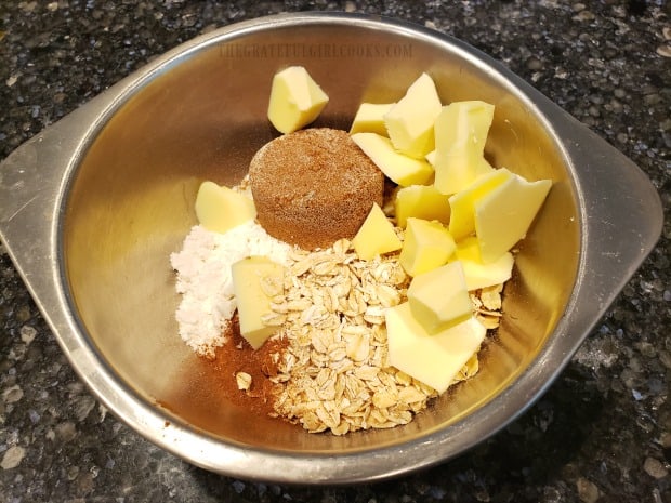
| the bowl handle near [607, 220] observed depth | 34.8 centimeters |
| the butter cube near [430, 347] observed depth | 36.1 centimeters |
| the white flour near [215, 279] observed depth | 40.8 centimeters |
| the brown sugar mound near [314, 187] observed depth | 40.8 centimeters |
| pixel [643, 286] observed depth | 40.4 centimeters |
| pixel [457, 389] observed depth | 36.6 centimeters |
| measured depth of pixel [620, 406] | 37.3 centimeters |
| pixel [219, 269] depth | 41.1 centimeters |
